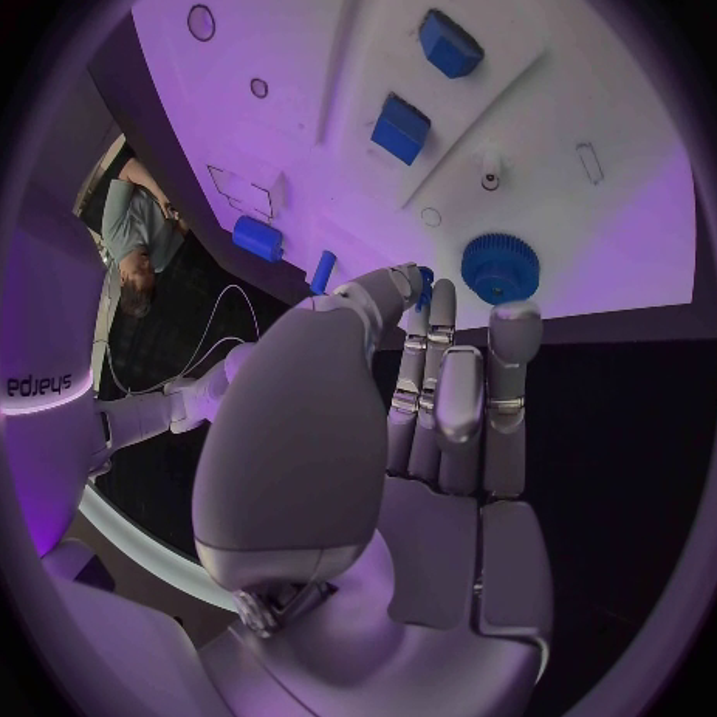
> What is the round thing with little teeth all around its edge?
A blue gear
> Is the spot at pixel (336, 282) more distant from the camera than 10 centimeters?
Yes.
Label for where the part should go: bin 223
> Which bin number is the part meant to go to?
Bin 223
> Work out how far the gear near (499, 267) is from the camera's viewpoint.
11.5 centimeters.
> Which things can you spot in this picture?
A robot hand, a pale board, a gear, several blue blocks and cylinders, a white cable, part of another robot and a person in the background.
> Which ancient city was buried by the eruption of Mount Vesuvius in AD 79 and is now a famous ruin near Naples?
Pompeii was buried by the eruption of Mount Vesuvius in AD 79.
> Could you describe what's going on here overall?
A grey robotic hand reaches toward a pale board lit with purple light, where several blue parts are resting. Another part of a robot with lettering on it is at the left. Behind it, a person in a light shirt appears upside down in the view.
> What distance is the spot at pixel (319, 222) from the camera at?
18.6 centimeters.
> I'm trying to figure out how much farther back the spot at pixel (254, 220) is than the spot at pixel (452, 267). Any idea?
4.7 centimeters.
